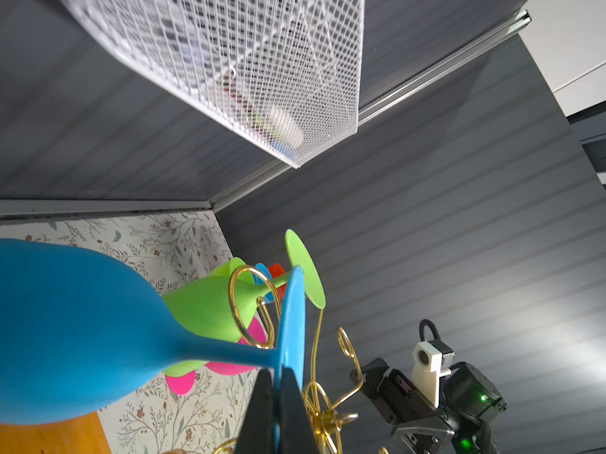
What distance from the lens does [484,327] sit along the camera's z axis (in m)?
0.808

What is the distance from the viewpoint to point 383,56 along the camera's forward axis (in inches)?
22.07

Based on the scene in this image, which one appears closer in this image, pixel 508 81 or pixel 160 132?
pixel 160 132

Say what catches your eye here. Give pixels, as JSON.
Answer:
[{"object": "blue wine glass", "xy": [20, 333]}]

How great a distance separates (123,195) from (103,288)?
1.698ft

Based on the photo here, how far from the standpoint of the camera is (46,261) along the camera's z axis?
109 mm

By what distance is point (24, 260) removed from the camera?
0.347ft

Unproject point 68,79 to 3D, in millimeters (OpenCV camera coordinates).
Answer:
(-228, -134, 244)

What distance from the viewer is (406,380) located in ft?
1.579

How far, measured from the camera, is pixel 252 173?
852 mm

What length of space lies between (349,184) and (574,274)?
0.587 m

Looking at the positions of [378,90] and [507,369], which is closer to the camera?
[378,90]

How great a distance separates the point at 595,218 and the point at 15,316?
3.407ft

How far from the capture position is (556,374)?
0.789 metres

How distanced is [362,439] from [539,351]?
1.785 ft

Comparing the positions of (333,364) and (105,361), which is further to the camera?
(333,364)

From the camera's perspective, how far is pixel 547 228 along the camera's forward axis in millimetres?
765

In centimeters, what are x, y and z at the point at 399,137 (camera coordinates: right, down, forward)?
(26.6, -23.5, 81.2)
